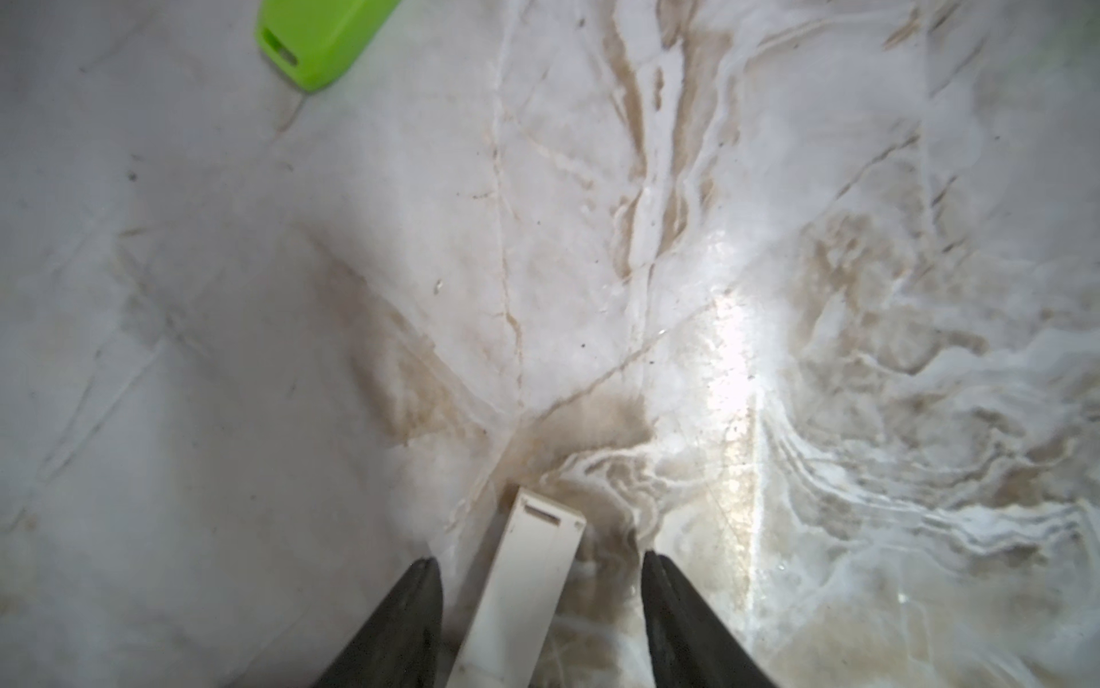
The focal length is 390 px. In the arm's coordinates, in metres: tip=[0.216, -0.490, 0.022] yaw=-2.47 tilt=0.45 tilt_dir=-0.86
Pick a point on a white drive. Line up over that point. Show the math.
White drive: pixel (522, 589)
Going straight down, the gripper lands at: (545, 559)
Error right in the image: about -0.006 m
Error up in the image: about -0.008 m
Image right, in the arm's axes = (cos(yaw), sin(yaw)) = (cos(-2.47), sin(-2.47)) = (-0.783, -0.622)
Image up, in the arm's axes = (-sin(yaw), cos(yaw)) = (0.622, -0.783)
Move = error right * image right + error up * image up = -0.006 * (-0.783, -0.622) + (-0.008) * (0.622, -0.783) = (0.000, 0.010) m
Goal = tip + move = (0.216, -0.490) + (0.000, 0.010) = (0.216, -0.480) m
Distance to move = sqrt(0.000^2 + 0.010^2) = 0.010 m
Lined up before the move (within 0.02 m)? 0.010 < 0.02, so yes
